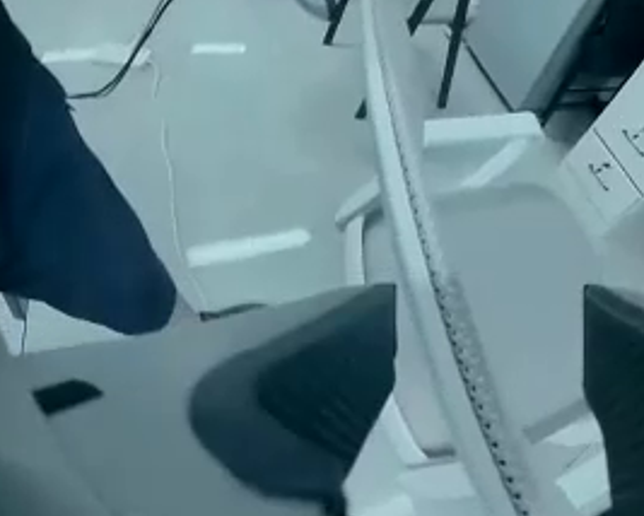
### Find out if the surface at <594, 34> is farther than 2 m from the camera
No

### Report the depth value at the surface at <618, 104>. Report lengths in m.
0.783 m

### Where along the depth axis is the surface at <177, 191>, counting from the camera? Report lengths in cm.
106.7 cm

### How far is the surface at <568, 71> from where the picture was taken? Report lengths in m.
0.960 m

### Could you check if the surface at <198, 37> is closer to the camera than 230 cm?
Yes

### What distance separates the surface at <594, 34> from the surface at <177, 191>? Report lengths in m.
1.395 m

